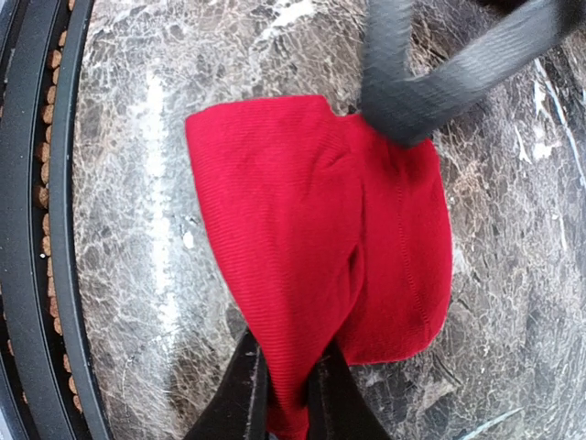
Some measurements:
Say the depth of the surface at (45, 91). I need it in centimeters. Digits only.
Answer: 9.4
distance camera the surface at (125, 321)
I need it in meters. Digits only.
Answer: 0.091
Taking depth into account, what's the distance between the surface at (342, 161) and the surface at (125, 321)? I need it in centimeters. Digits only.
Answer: 8.4
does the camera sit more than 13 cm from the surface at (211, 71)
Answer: nope
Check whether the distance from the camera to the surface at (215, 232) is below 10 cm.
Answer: yep
